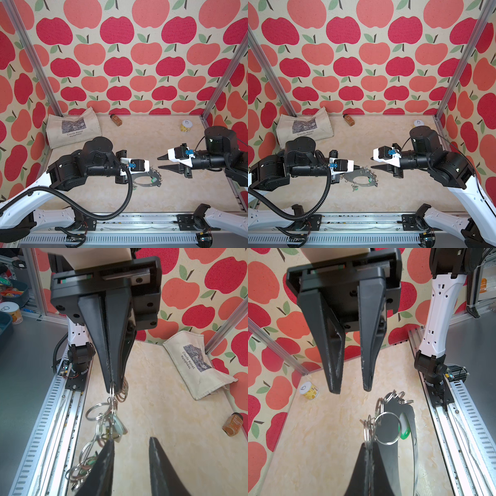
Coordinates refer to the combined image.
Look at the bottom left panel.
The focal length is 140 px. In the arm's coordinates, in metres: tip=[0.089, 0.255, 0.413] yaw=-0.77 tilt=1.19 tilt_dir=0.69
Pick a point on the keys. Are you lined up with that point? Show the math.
Keys: at (118, 427)
Where the gripper would land if lowered vertically: (90, 482)
Gap right in the image ~ -0.003 m
Gap up in the image ~ 0.020 m
Image right, in the arm's axes = (cos(yaw), sin(yaw)) = (cos(-0.77), sin(-0.77)) = (0.718, -0.696)
Image up, in the arm's axes = (-sin(yaw), cos(yaw)) = (0.696, 0.718)
Move = gap right * image right + gap up * image up = -0.003 * (0.718, -0.696) + 0.020 * (0.696, 0.718) = (0.012, 0.016) m
Goal = tip + move = (0.089, 0.255) + (0.012, 0.016) = (0.101, 0.271) m
Distance to move = sqrt(0.012**2 + 0.016**2) = 0.02000 m
Lined up (within 0.02 m)? 0.02000 >= 0.02, so no
